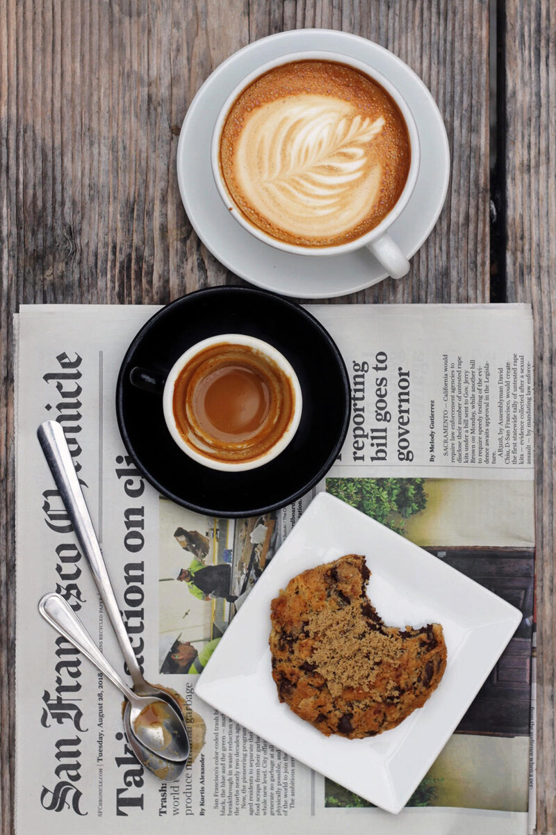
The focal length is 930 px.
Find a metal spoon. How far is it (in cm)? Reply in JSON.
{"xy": [94, 553], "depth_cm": 51.8}
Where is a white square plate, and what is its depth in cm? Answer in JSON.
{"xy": [398, 605], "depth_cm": 52.2}
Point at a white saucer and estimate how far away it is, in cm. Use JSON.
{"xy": [265, 254], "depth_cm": 49.7}
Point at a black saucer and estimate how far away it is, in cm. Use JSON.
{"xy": [308, 370], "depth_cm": 50.7}
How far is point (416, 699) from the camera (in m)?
0.503
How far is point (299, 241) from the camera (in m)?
0.468
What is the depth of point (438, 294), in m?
0.521
